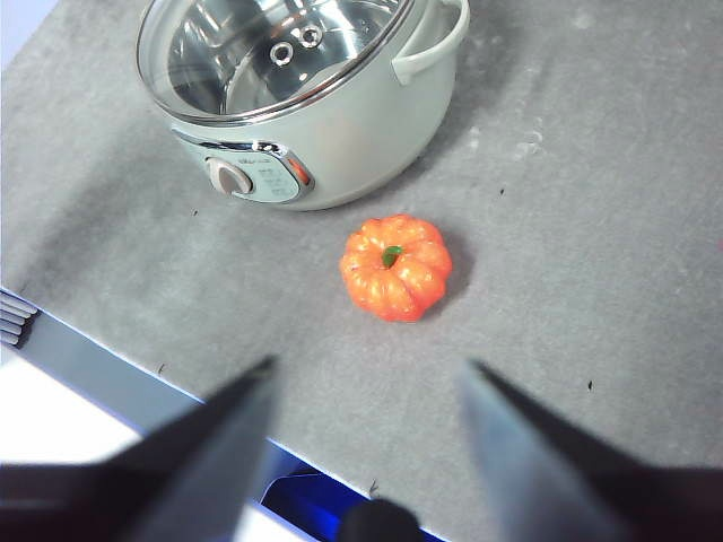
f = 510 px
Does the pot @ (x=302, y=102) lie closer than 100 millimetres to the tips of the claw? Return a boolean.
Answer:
false
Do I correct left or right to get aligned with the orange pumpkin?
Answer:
right
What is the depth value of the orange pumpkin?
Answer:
363 millimetres
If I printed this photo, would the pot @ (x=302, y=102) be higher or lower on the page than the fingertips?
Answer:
higher
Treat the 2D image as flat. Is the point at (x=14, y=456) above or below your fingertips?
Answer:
below
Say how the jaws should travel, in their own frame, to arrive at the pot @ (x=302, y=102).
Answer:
44 millimetres left, 54 millimetres up, 239 millimetres forward
